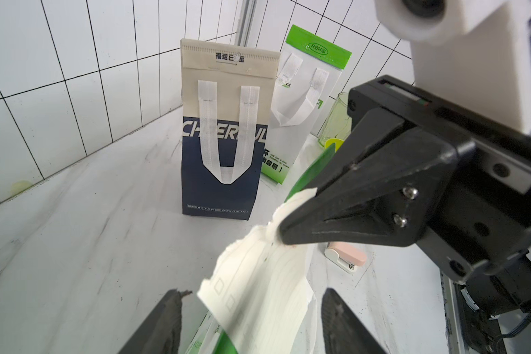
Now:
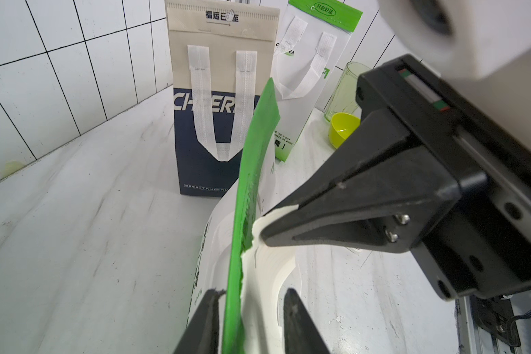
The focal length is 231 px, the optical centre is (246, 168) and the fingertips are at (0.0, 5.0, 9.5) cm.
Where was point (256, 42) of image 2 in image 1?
[259, 78]
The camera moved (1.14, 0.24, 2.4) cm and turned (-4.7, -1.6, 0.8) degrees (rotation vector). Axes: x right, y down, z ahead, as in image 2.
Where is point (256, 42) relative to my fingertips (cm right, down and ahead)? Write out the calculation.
Same point in image 1: (259, 78)
Lens distortion: small
Without the rotation = (259, 78) rotated by (4.7, 1.6, -0.8) degrees = (265, 55)
Disparity in y = 55 - 42 = 13 px
Pixels from centre = 55 - 168 = -113 px
Depth = (focal length * move down - pixels from centre * move ahead) / disparity = (231 * 0.24 - (-113) * 2.4) / 13 = (55.44 - (-271.2)) / 13 = 326.64 / 13 = 25.1 cm
Right of the camera ≈ 1.1 cm
Down from the camera ≈ -12.9 cm
Offset = (right, down, depth) - fingertips = (1.1, -12.9, 25.1) - (0.0, 5.0, 9.5) = (1.1, -17.9, 15.6) cm
Between the fingers? no
